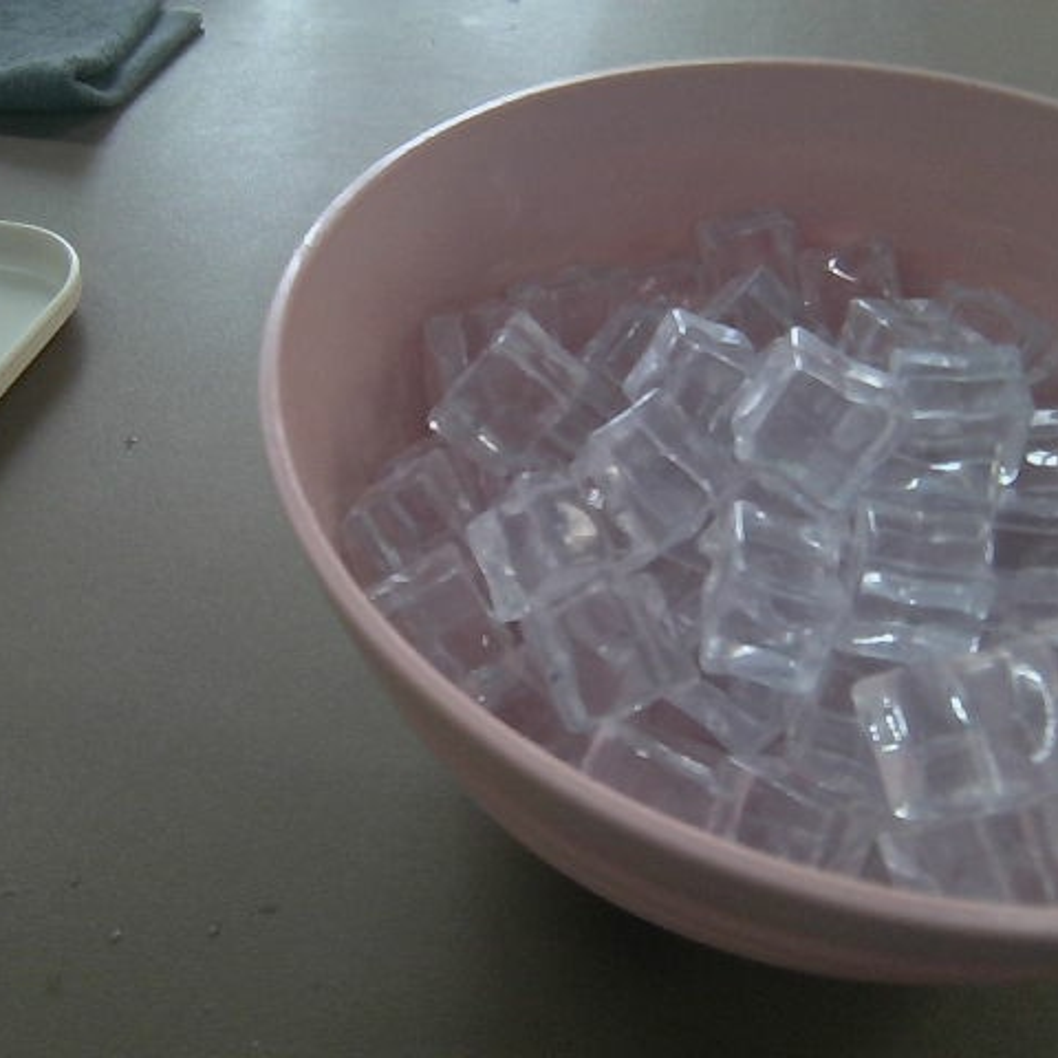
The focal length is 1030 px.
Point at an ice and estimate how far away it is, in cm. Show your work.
Pixel: (818, 417)
Opposite edges: (747, 380), (885, 458)
Span in the image = √((885 - 747)² + (458 - 380)²) = 159 px
Physical span ≈ 3.0 cm
Distance from the camera = focal length × physical span / span in the image = 1030 × 3.0 / 159 = 19.4 cm
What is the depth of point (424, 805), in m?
0.217
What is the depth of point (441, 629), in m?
0.178
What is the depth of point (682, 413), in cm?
19.5
